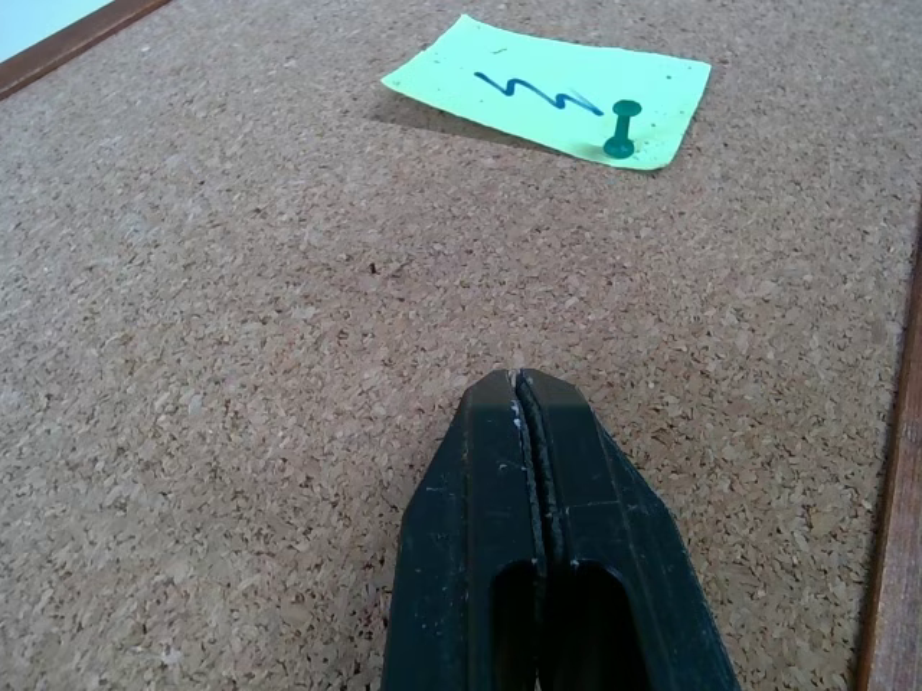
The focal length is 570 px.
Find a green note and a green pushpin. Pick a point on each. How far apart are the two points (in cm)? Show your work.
Green note: at (549, 92), depth ≈ 16.4 cm
Green pushpin: at (620, 147), depth ≈ 14.7 cm
Difference across the image ≈ 2.7 cm
Depth difference = 16.4 − 14.7 = 1.7 cm
Distance = √(difference across the image² + depth difference²) = √(2.7² + 1.7²) = 3.2 cm
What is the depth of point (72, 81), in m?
0.190
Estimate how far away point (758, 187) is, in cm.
13.6
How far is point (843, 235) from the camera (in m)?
0.125
